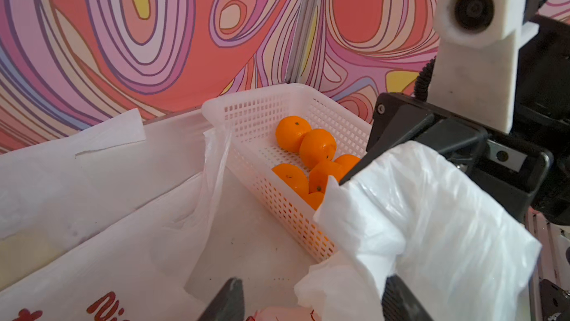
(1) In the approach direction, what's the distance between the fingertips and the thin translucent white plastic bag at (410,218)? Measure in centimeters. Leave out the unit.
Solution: 2.5
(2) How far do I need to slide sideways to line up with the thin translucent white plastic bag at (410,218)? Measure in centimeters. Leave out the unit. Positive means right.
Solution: +4.0
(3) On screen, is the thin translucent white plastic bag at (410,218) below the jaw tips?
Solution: no
